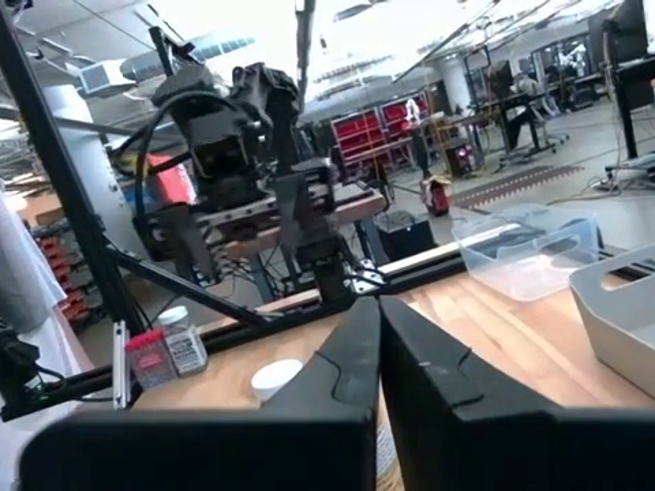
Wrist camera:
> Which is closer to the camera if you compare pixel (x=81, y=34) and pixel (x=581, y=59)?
pixel (x=81, y=34)
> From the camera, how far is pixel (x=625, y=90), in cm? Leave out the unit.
365
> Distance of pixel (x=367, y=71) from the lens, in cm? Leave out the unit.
541
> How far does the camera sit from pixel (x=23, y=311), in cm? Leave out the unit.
286
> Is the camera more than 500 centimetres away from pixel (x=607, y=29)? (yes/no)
No.
